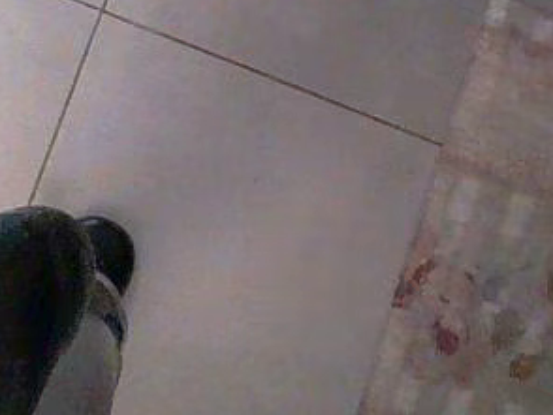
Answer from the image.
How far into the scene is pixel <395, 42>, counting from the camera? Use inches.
25.1 inches

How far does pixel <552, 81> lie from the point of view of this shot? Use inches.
26.2 inches

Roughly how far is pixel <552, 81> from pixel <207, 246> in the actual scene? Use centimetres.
33.4 centimetres

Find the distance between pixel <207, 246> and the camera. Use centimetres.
62.5 centimetres

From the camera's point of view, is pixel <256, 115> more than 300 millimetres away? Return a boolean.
true

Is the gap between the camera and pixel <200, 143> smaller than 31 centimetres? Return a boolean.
false

